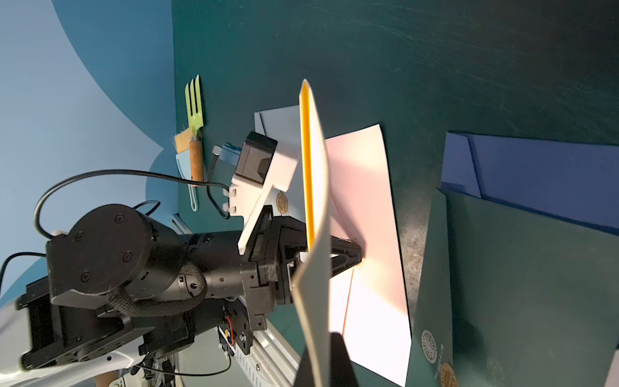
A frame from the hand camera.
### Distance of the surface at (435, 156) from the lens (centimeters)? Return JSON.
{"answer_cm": 22.2}

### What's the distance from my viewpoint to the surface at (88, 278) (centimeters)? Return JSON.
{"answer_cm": 21.3}

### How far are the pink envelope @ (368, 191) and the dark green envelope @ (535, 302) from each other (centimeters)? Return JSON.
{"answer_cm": 14.0}

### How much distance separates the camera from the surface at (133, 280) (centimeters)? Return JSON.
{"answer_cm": 21.6}

